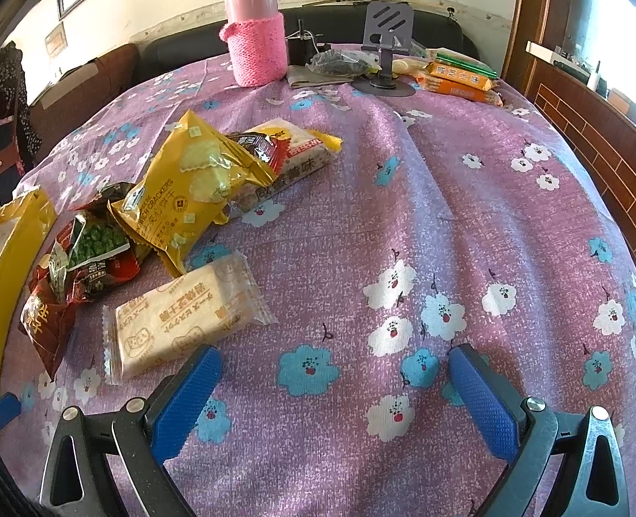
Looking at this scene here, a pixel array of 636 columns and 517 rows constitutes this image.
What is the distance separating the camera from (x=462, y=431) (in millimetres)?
80

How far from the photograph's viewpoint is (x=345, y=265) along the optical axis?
13.7 centimetres

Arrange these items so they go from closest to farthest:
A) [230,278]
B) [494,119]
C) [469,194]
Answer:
[230,278] < [469,194] < [494,119]

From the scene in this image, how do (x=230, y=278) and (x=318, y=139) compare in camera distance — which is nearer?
(x=230, y=278)

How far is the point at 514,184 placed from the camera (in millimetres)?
165

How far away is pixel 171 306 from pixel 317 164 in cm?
12.8

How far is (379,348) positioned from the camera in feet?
0.352

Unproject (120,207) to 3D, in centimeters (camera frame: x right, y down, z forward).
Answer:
(-10.6, -2.8, 11.6)

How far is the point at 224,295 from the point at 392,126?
0.592 feet

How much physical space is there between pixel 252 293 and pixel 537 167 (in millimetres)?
238

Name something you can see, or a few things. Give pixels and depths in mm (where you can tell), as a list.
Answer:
- pink-sleeved flask [255,39]
- yellow bag [189,194]: 120 mm
- phone stand [384,52]: 266 mm
- pea packet [95,243]
- biscuit packet [180,314]: 115 mm

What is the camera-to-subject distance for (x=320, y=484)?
77 mm

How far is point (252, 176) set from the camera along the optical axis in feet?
0.457

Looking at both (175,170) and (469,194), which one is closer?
(175,170)

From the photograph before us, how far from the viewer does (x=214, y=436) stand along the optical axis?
91 mm

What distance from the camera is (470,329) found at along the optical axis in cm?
10.6

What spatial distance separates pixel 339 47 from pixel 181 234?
18.69 inches

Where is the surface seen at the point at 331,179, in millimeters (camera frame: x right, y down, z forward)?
(9, -52, 176)
